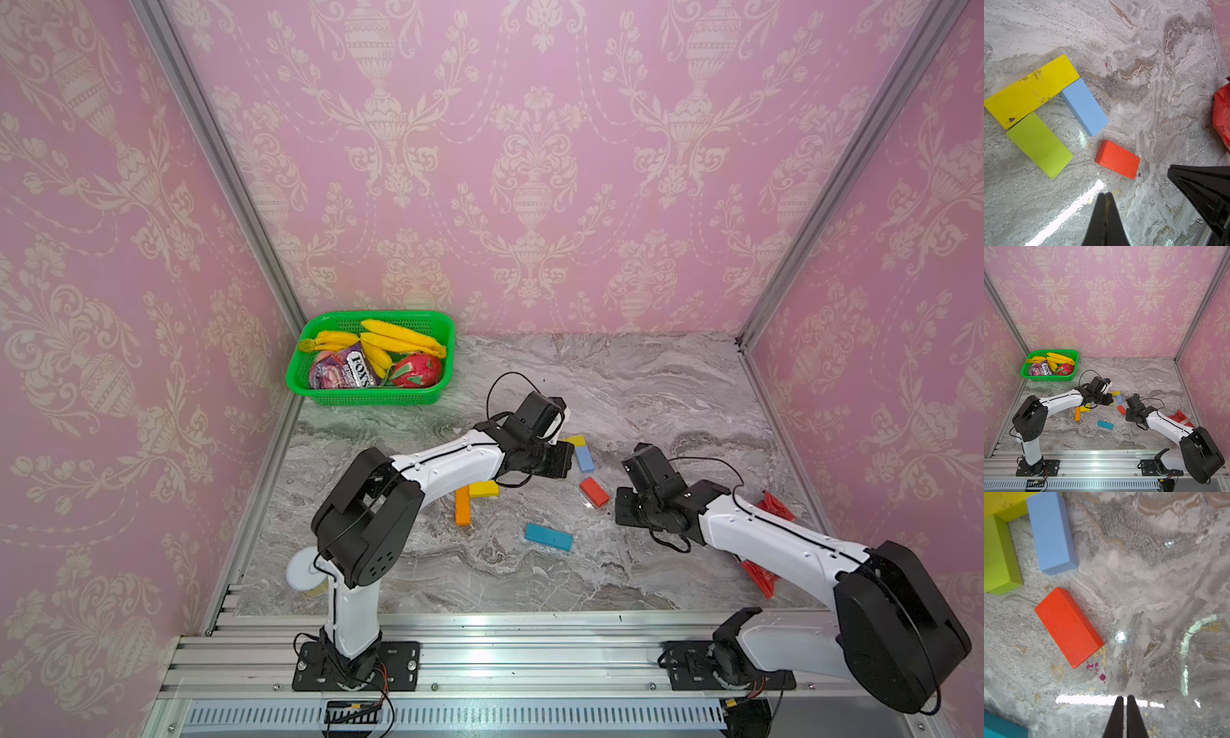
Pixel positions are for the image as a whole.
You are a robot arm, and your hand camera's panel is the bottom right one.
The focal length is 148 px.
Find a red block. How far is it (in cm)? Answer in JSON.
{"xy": [1068, 627], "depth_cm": 12.3}
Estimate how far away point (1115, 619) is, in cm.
13.1
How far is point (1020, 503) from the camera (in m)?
0.129
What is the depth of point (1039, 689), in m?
0.144
